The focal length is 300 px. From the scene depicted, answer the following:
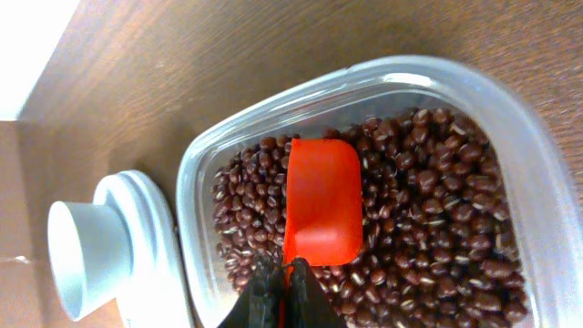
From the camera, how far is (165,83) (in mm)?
315

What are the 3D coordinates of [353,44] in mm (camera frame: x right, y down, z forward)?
(38, -70, 174)

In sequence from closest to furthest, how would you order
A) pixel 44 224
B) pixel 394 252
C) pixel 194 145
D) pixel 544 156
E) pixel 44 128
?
pixel 544 156, pixel 394 252, pixel 194 145, pixel 44 128, pixel 44 224

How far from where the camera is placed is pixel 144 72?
344 millimetres

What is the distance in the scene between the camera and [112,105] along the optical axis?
41.2 centimetres

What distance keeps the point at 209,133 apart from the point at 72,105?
1.749 ft

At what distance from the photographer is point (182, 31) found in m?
0.289

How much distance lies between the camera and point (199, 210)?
16.5cm

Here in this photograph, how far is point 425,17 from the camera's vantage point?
0.148 meters

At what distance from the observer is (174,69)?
0.990 ft

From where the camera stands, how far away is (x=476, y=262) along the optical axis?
0.099m

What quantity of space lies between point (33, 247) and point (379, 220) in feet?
3.708

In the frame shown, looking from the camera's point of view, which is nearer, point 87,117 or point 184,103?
point 184,103

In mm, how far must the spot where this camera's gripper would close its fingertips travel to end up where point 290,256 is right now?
8

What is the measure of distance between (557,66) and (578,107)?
0.018 meters

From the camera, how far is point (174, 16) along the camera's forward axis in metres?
0.297

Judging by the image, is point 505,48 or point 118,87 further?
point 118,87

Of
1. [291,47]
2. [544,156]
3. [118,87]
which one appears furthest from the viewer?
[118,87]

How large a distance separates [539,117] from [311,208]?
10.4cm

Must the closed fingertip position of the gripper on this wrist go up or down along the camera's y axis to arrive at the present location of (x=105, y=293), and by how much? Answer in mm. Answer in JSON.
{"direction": "down", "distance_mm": 93}

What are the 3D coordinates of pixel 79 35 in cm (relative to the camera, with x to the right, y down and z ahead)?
(-34.5, -21.0, 48.3)

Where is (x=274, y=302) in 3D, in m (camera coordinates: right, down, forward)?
(-0.003, 0.031, 0.066)

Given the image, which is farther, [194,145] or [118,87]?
[118,87]

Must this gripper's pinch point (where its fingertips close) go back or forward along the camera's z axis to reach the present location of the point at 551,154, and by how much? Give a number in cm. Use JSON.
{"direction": "back", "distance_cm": 2.6}

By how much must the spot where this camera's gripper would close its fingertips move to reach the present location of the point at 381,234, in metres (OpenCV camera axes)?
(0.038, -0.006, 0.026)

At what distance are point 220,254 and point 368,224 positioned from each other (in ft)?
0.292
